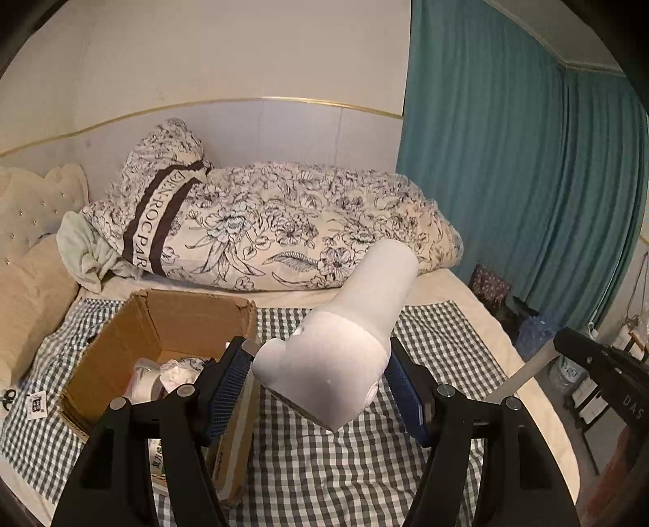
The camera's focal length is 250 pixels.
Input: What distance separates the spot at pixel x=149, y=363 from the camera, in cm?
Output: Maybe 32.5 cm.
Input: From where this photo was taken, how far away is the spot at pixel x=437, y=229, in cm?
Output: It's roughly 78.5 cm from the lens.
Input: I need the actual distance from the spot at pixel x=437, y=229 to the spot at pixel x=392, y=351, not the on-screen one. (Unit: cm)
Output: Roughly 81.6 cm in a straight line.
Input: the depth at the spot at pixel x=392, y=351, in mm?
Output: 100 mm, roughly.
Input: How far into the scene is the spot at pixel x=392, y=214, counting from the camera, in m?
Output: Close to 0.754 m.
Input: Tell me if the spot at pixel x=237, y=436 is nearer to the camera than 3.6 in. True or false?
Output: false
